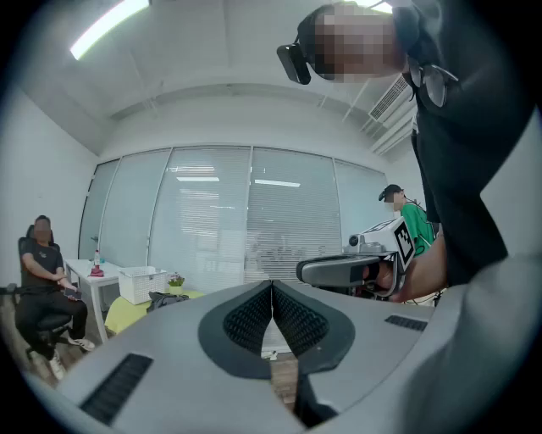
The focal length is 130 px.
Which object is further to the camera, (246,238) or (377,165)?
(377,165)

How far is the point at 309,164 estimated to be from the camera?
154.9 centimetres

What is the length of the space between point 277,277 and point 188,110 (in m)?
2.824

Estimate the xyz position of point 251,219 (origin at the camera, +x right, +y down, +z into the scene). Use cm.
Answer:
(-19.1, 2.7, 130.5)

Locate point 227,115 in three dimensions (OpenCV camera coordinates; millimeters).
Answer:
(-652, -1543, 1580)

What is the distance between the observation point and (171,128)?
1443 millimetres

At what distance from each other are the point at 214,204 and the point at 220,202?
0.070 m

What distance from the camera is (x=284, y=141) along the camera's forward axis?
1574 millimetres

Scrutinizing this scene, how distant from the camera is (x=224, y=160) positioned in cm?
142.4

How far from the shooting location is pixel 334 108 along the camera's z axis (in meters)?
1.763

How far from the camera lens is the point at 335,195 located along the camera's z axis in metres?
1.489

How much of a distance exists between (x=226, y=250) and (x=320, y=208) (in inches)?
44.52

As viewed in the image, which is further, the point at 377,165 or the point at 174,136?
the point at 377,165

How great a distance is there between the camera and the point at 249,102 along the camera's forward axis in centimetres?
168.3

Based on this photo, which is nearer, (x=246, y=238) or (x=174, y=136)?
(x=246, y=238)

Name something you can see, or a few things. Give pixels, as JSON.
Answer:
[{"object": "white side table", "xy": [105, 279]}, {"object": "chair", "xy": [52, 322]}, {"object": "white basket", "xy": [142, 284]}, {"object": "low yellow-green table", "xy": [128, 316]}]

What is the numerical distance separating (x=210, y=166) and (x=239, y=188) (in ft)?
1.557

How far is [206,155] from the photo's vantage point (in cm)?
141.5
